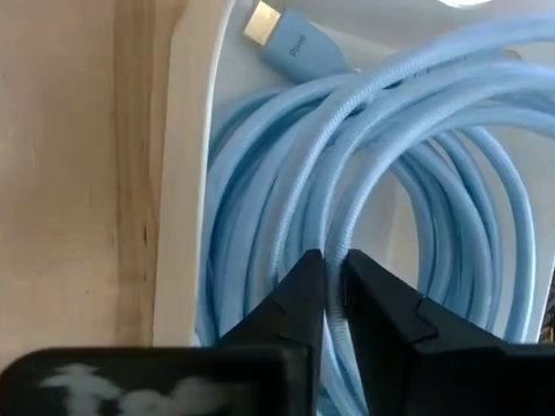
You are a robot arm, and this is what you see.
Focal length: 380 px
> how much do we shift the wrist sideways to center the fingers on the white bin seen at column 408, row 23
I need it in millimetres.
37 mm right
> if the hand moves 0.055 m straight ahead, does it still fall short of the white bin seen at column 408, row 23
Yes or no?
Yes
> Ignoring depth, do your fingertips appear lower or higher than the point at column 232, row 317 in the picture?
Higher
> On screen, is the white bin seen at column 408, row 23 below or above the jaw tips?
Above
